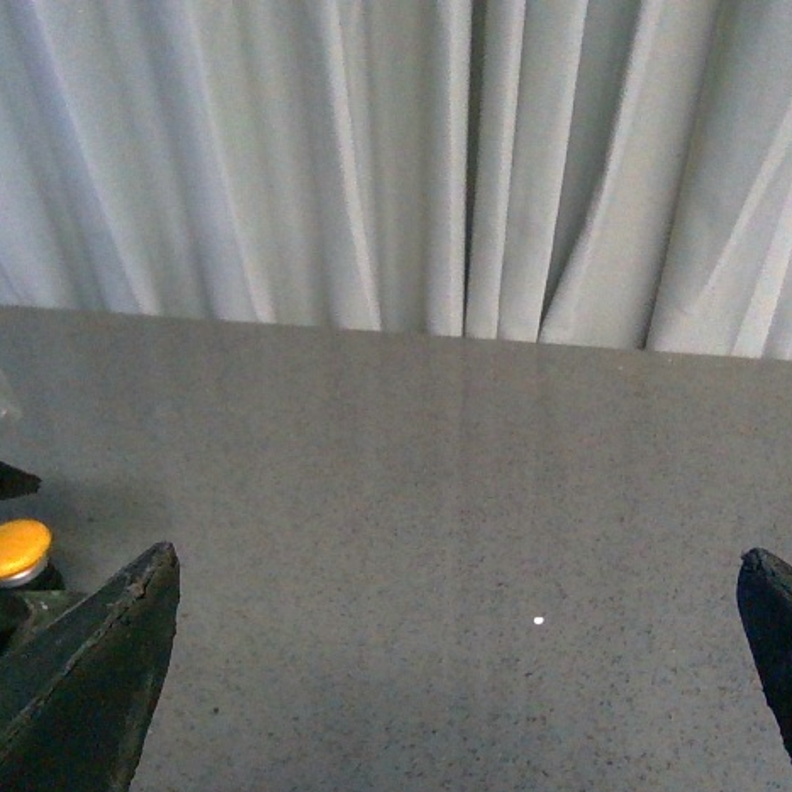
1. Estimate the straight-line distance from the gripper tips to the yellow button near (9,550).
The gap is 31.9 cm.
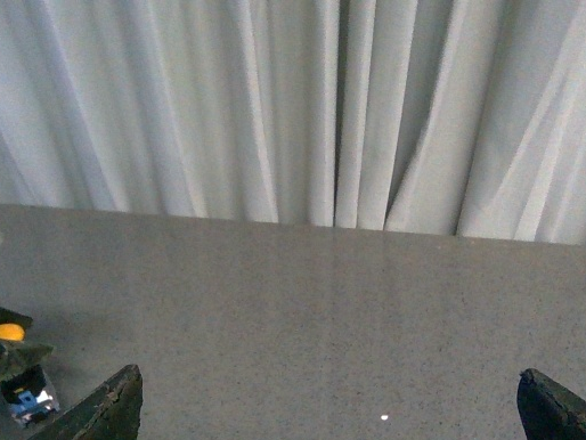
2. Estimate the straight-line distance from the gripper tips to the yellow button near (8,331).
The gap is 32.9 cm.
